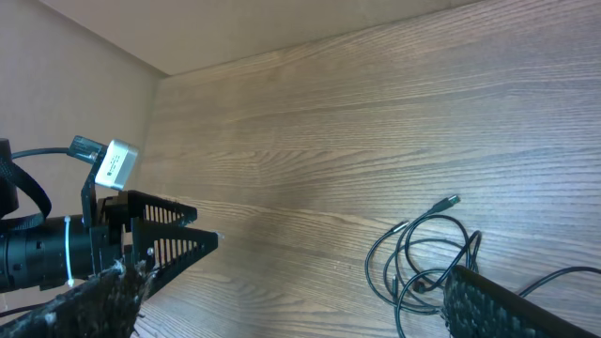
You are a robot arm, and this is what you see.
1. Tell me the distance from the camera to the beige wall at pixel <235, 27>. (Unit: cm) Leave out the unit.
67.8
2. Given 100 centimetres, is point <190, 43> nearer the camera than that? Yes or no?
Yes
3. Straight-line distance, point <517, 202> to the beige wall at pixel <235, 27> in cm? Leave out the unit.
62.8
4. Range to point <553, 267> in cm? Leave out the unit.
38.5
